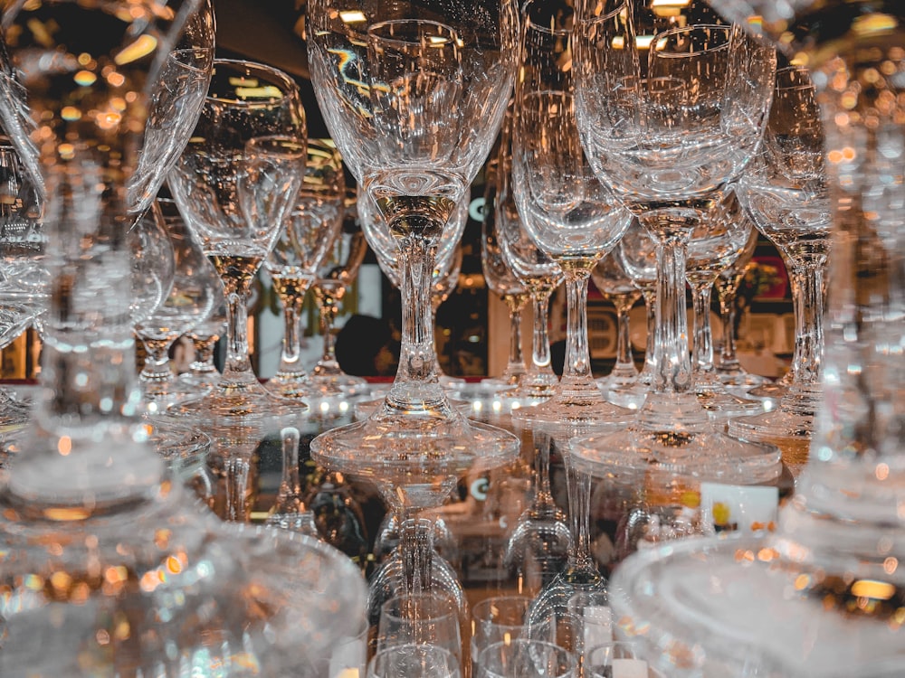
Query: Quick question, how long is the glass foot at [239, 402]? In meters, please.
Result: roughly 0.06 m
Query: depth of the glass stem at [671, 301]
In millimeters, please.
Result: roughly 407 mm
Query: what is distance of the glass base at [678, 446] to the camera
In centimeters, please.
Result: roughly 38 cm
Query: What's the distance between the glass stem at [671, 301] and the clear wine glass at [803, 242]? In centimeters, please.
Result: roughly 11 cm
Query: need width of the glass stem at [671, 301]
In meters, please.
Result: roughly 0.01 m
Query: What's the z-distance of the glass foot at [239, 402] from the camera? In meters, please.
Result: roughly 0.50 m
